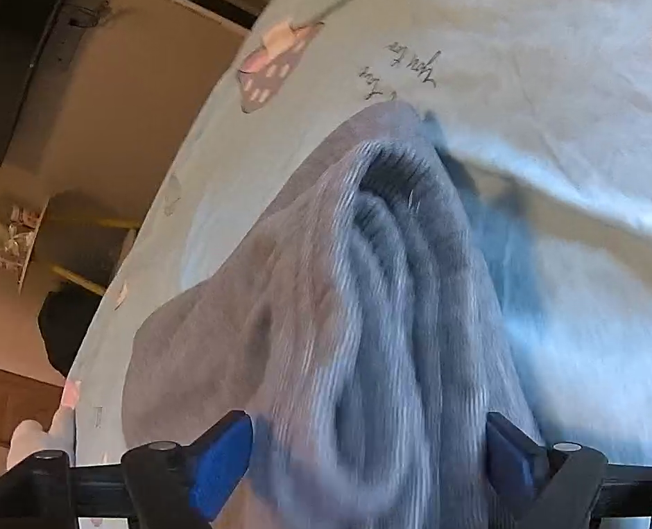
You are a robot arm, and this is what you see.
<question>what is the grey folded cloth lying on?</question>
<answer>the grey cloth is lying on a pale printed sheet.</answer>
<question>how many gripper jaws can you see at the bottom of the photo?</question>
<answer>two jaws</answer>
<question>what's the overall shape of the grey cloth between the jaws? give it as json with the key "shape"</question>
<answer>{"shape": "folded, narrowing to a rounded top"}</answer>
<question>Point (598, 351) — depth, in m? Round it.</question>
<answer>0.15 meters</answer>
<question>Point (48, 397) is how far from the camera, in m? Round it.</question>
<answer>2.89 meters</answer>
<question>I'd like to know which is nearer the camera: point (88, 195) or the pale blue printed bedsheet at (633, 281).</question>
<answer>The pale blue printed bedsheet at (633, 281)</answer>
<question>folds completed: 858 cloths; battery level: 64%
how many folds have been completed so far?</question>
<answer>858 cloths</answer>
